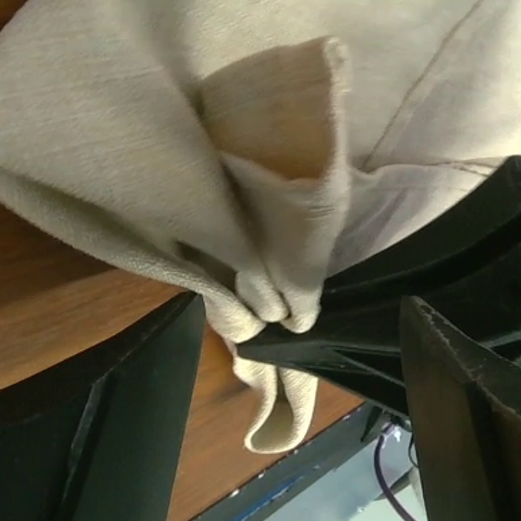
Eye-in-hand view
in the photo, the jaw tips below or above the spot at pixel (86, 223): below
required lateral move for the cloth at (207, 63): left
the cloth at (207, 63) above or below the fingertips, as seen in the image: above
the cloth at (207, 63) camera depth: 12 cm
